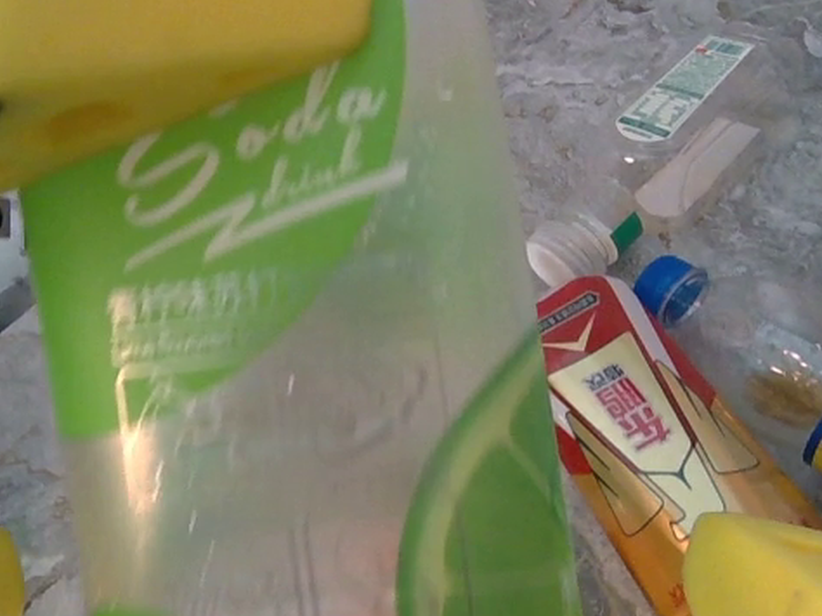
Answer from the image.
If you stood in front of the camera looking at it, would the green label near x=182, y=243 be on your right? Answer: yes
If I put my fingers on the right side of the green label near x=182, y=243, from the camera's view, are they between the green label near x=182, y=243 and the white label near x=661, y=111? Answer: yes
Leaving out the nearer of the white label near x=661, y=111 and the green label near x=182, y=243 to the camera, is the white label near x=661, y=111 the one left? Answer: yes
Would the green label near x=182, y=243 need a longer hook than the white label near x=661, y=111 to pull it in to the camera? Answer: no
Cropping in from just one edge, from which edge, bottom or top, would the white label near x=661, y=111 survive longer than the green label near x=182, y=243? Answer: bottom
